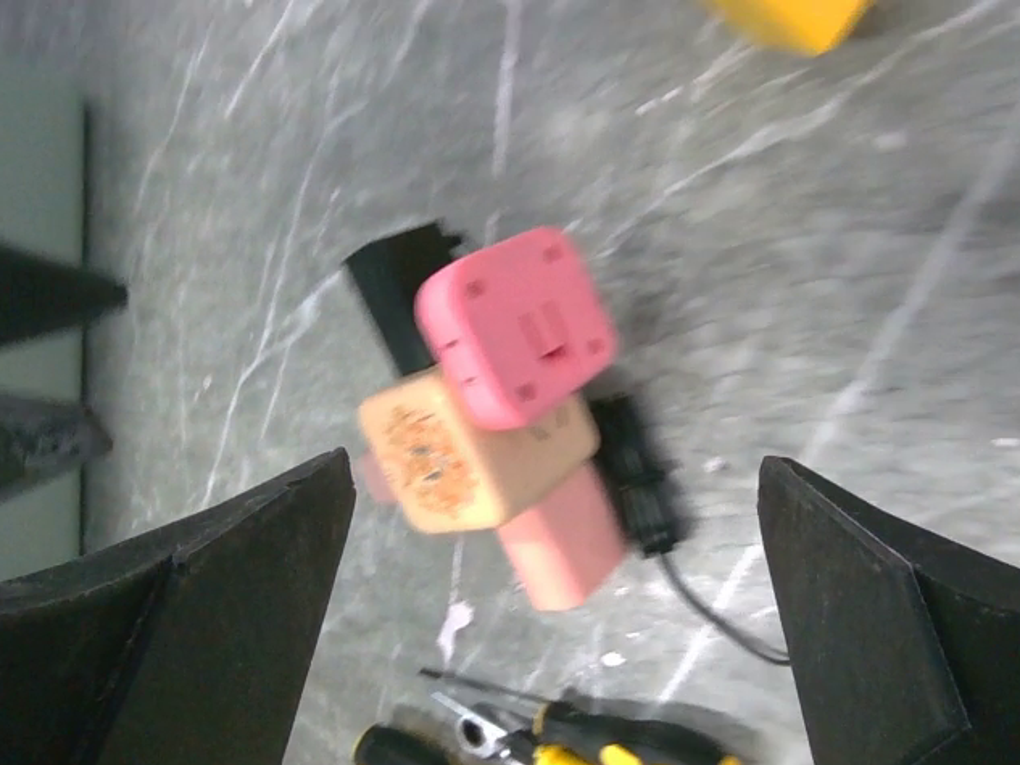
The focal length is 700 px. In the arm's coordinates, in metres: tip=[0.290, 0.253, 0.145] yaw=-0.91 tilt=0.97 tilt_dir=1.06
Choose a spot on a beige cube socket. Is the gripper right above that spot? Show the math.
Beige cube socket: at (468, 474)
Where the gripper would land: (741, 432)
Offset right in the picture ≈ -0.067 m
Offset up in the picture ≈ -0.011 m
Picture right, in the arm's axes = (cos(yaw), sin(yaw)) = (cos(-0.91), sin(-0.91)) = (0.614, -0.790)
Picture up, in the arm's axes = (-sin(yaw), cos(yaw)) = (0.790, 0.614)
Move = offset right × picture right + offset up × picture up = -0.067 × (0.614, -0.790) + (-0.011) × (0.790, 0.614) = (-0.050, 0.046) m
Target = tip + move = (0.290, 0.253) + (-0.050, 0.046) = (0.240, 0.299) m
Distance to move = √((-0.050)² + 0.046²) = 0.068 m
Lined up (within 0.02 m)? 0.068 ≥ 0.02, so no
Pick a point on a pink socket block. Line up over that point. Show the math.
Pink socket block: at (516, 326)
Where the gripper would land: (741, 432)
Offset right in the picture ≈ -0.052 m
Offset up in the picture ≈ 0.037 m
Picture right, in the arm's axes = (cos(yaw), sin(yaw)) = (cos(-0.91), sin(-0.91)) = (0.614, -0.790)
Picture up, in the arm's axes = (-sin(yaw), cos(yaw)) = (0.790, 0.614)
Move = offset right × picture right + offset up × picture up = -0.052 × (0.614, -0.790) + 0.037 × (0.790, 0.614) = (-0.003, 0.064) m
Target = tip + move = (0.290, 0.253) + (-0.003, 0.064) = (0.287, 0.317) m
Distance to move = √((-0.003)² + 0.064²) = 0.064 m
Lined up already (within 0.02 m)? 0.064 ≥ 0.02, so no
